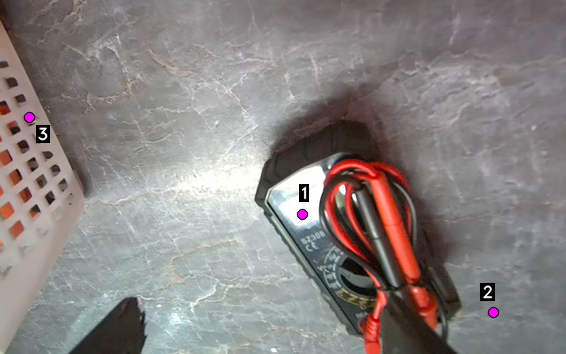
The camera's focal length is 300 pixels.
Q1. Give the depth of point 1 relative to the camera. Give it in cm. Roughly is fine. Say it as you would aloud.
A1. Fifteen centimetres.

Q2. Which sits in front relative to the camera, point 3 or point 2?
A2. Point 3.

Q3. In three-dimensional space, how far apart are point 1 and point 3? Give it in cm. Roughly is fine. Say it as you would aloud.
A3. Sixteen centimetres.

